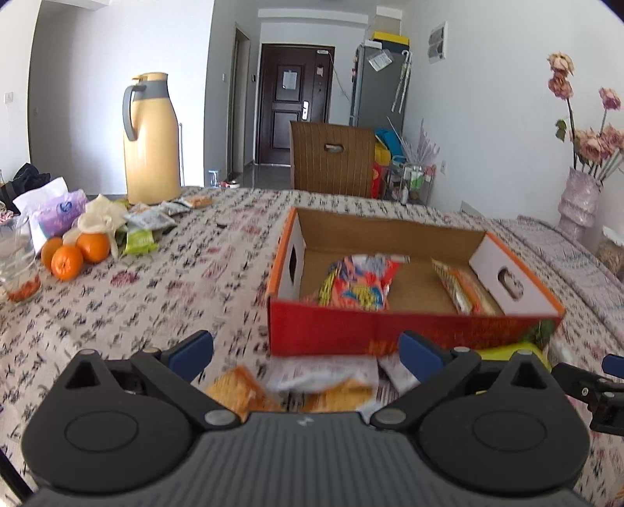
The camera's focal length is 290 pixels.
depth from camera for the point at (218, 119)
Tell me briefly. Approximately 283 centimeters.
ok so the point at (260, 105) and the point at (89, 96), which one is further away from the camera in this shot
Tell me briefly. Looks like the point at (260, 105).
Answer this for the image: the point at (525, 285) closer to the camera than the point at (101, 370)? No
